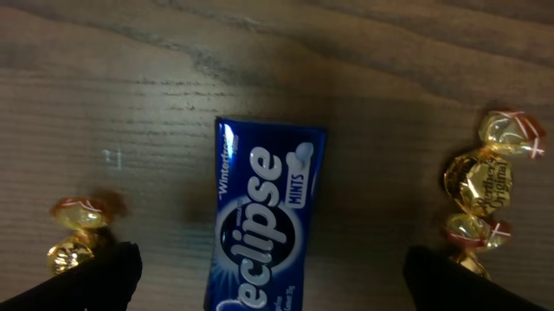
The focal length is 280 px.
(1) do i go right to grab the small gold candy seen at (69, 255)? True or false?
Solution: false
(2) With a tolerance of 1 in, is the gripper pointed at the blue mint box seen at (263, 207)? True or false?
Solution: true
